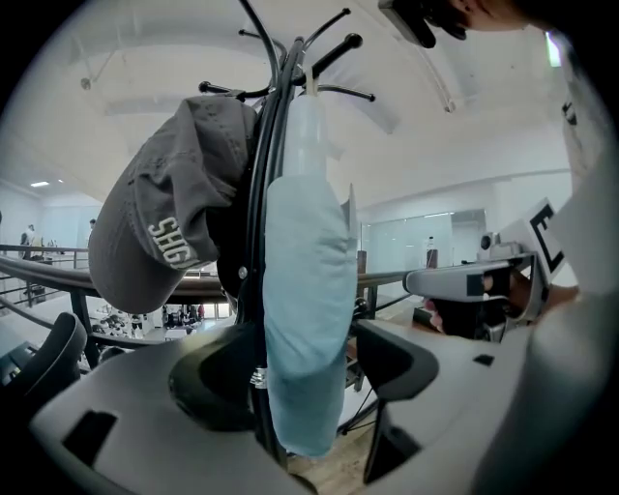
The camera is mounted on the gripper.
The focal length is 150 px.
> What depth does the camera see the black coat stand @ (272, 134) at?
13.4 cm
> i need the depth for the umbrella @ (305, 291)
8.4 cm
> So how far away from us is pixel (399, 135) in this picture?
213.3 cm
